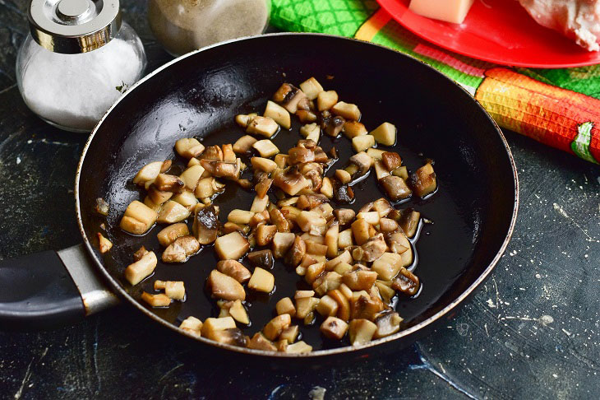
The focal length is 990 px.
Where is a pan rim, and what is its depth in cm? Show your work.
Location: (320, 351)
Opposite edges: (77, 206), (511, 226)
Span in the image = √((511 − 77)² + (226 − 206)²) = 434 px
Real span ≈ 21.4 cm
Distance = focal length × real span / span in the image = 990 × 21.4 / 434 = 48.8 cm
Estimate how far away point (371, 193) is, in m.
0.58
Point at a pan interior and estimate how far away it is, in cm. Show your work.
Location: (249, 90)
Opposite edges: (91, 146), (512, 173)
Span in the image = √((512 − 91)² + (173 − 146)²) = 422 px
Real span ≈ 25.4 cm
Distance = focal length × real span / span in the image = 990 × 25.4 / 422 = 59.6 cm
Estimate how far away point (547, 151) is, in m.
0.62
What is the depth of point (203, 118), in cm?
62.2
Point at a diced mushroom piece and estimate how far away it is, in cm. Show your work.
Location: (138, 218)
Opposite edges: (120, 226), (154, 211)
Span in the image = √((154 − 120)² + (226 − 211)²) = 37 px
Real span ≈ 2.1 cm
Distance = focal length × real span / span in the image = 990 × 2.1 / 37 = 56.2 cm
